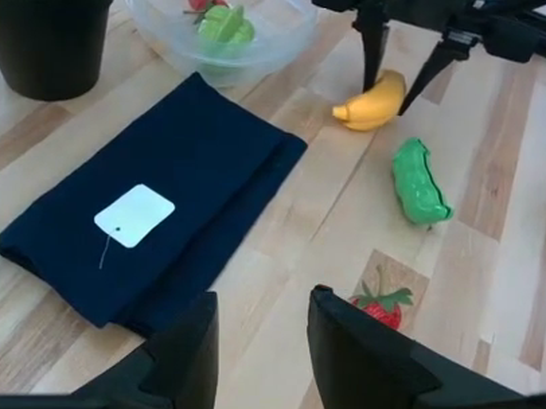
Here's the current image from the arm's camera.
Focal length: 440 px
fingertip plane to the green pepper seen at <426, 209>: 22.0 centimetres
remaining stroke from the gripper tips to the strawberry seen at <379, 304>: 14.2 centimetres
required lateral move for the green pepper seen at <426, 209>: Right
sideways move to the strawberry seen at <379, 304>: Right by 8.8 centimetres
